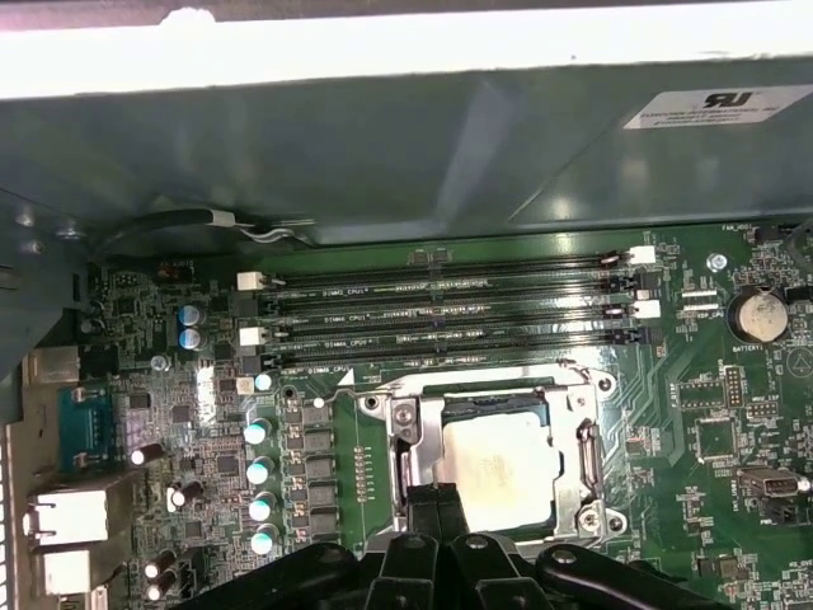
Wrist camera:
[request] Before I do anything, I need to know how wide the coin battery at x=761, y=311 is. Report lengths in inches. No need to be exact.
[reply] Maybe 1 inch.
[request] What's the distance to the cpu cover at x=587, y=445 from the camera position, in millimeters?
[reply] It's roughly 197 millimeters from the lens.
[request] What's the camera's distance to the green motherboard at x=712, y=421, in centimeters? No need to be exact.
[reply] It's roughly 20 centimeters from the lens.
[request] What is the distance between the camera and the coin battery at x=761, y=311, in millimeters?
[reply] I'd estimate 201 millimeters.
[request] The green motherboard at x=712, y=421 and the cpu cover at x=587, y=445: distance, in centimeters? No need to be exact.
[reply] Estimated: 6 centimeters.
